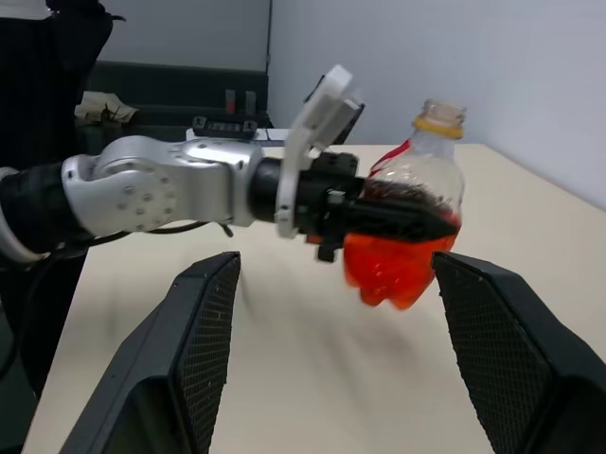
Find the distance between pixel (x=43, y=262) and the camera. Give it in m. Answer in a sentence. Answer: Pixel (x=43, y=262) is at a depth of 0.283 meters.
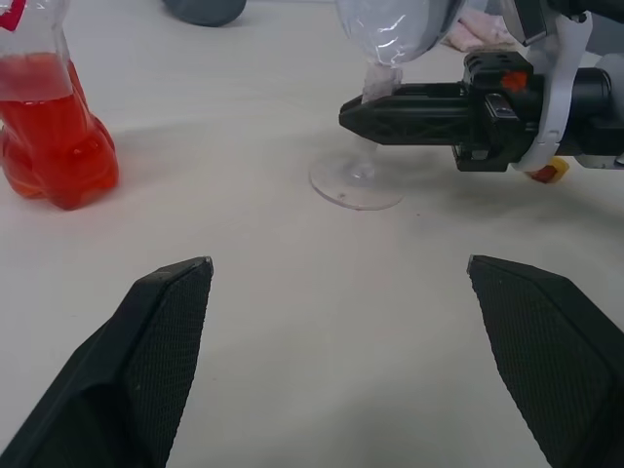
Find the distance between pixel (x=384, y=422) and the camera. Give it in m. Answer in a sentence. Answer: Pixel (x=384, y=422) is at a depth of 0.141 meters.
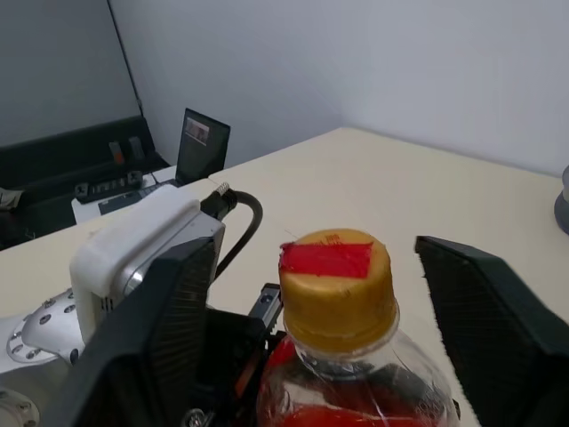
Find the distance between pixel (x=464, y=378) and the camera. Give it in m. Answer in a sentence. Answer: Pixel (x=464, y=378) is at a depth of 0.077 meters.
